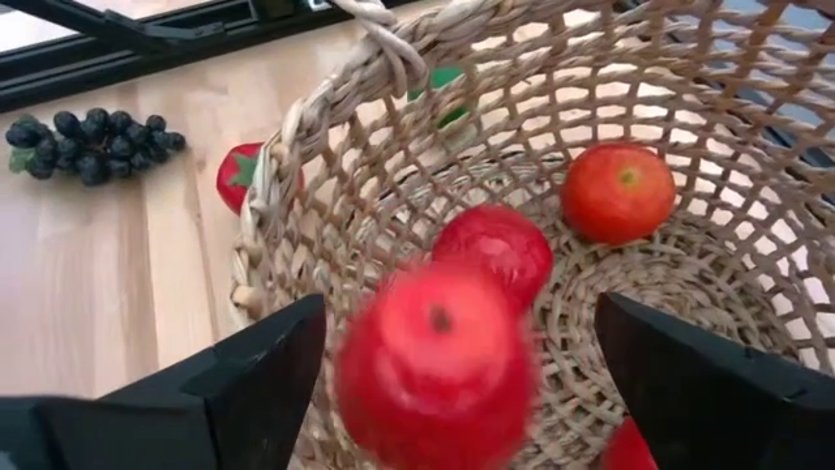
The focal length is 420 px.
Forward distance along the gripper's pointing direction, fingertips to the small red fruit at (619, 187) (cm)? 18
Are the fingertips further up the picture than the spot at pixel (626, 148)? no
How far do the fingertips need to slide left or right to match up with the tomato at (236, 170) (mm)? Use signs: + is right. -149
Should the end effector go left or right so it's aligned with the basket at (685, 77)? right
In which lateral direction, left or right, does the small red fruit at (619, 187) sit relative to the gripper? right
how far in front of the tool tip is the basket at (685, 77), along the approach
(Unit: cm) 17
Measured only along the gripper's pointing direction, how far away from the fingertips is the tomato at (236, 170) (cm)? 22
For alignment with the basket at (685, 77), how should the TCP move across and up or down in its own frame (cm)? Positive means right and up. 15, 6
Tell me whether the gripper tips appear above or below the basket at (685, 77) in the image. below
